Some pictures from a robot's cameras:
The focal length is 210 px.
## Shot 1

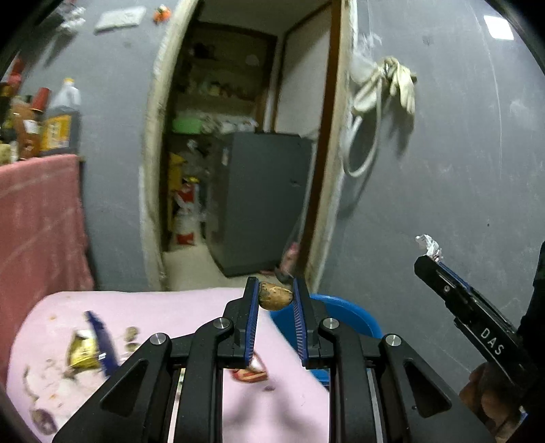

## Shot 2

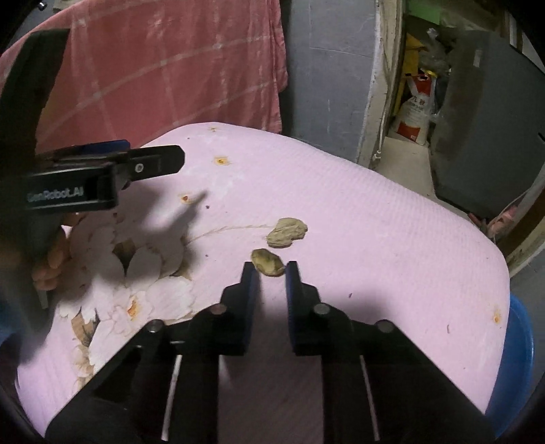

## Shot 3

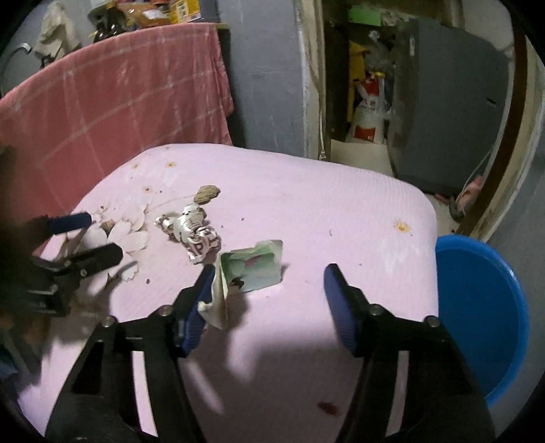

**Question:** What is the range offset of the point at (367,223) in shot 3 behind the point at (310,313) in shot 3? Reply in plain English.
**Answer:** By about 4.2 centimeters.

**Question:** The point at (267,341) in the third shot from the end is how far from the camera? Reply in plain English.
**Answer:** 26.2 centimeters from the camera.

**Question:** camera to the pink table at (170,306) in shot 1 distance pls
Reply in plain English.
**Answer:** Looks like 29.6 centimeters.

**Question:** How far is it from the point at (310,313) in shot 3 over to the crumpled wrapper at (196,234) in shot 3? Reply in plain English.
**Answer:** They're about 9.3 centimeters apart.

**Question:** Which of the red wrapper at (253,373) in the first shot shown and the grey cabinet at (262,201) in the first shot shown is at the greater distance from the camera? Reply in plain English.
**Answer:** Farther: the grey cabinet

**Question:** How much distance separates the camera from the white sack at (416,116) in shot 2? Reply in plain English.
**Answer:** Roughly 96.3 centimeters.

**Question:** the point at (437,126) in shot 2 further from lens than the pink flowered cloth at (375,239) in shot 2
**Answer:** Yes.

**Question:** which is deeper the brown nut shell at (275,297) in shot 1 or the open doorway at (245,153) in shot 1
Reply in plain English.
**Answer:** Farther: the open doorway

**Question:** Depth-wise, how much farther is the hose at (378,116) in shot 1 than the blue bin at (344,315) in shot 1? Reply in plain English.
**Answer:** The gap is 15.0 centimeters.

